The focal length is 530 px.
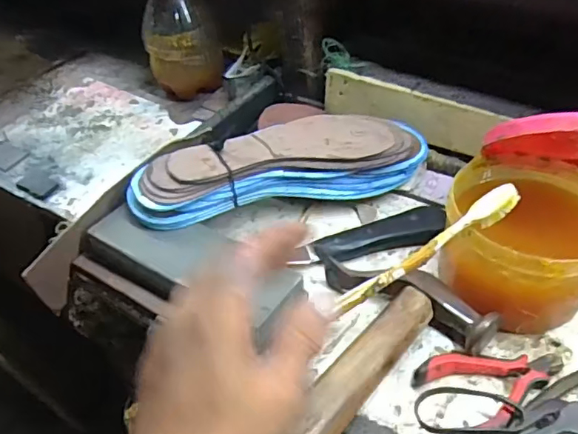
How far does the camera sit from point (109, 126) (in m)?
0.669

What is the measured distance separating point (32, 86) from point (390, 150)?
0.537 metres

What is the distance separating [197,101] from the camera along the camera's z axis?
0.689m

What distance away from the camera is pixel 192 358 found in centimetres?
23.9

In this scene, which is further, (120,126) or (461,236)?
(120,126)

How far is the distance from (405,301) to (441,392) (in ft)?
0.219

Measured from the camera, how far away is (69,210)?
570 mm

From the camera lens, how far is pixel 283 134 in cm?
49.0

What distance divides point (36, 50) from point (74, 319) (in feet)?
1.524

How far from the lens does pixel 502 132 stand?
0.364m

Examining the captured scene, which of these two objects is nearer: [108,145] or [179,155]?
[179,155]

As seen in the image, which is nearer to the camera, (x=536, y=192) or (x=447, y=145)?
(x=536, y=192)

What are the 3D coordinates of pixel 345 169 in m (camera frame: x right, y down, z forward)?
(0.052, -0.043, 0.476)

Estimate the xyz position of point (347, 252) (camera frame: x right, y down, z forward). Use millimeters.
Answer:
(50, 31, 449)

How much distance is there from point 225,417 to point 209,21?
54.4cm

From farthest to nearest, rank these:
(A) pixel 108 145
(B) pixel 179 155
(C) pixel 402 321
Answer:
(A) pixel 108 145
(B) pixel 179 155
(C) pixel 402 321

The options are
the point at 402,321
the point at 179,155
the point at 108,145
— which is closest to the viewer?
the point at 402,321

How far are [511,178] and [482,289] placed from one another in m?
0.095

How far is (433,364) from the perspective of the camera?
0.361 metres

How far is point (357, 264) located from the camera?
44.8cm

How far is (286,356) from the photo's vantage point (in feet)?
0.841

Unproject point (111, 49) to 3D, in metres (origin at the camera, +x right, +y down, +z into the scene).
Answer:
(-0.297, -0.279, 0.886)

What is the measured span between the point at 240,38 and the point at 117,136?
20.4 cm
